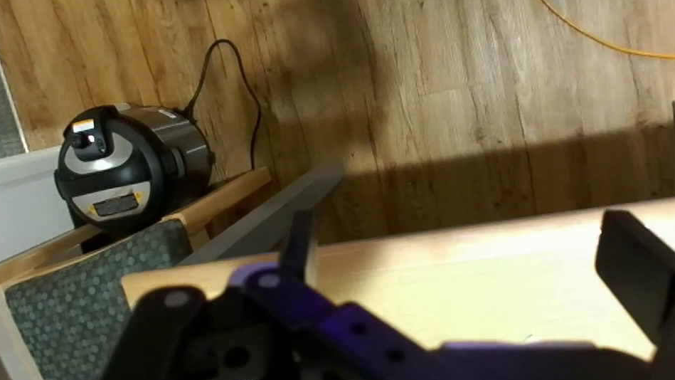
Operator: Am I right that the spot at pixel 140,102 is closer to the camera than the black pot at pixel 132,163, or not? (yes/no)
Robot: No
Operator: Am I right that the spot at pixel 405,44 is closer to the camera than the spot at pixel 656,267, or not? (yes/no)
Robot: No
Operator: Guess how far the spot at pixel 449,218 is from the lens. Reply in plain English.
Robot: The z-distance from the camera to the spot at pixel 449,218 is 129 centimetres.
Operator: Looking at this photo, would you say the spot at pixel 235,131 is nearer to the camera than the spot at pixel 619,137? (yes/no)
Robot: No
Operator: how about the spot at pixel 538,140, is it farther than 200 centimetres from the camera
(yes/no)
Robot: No
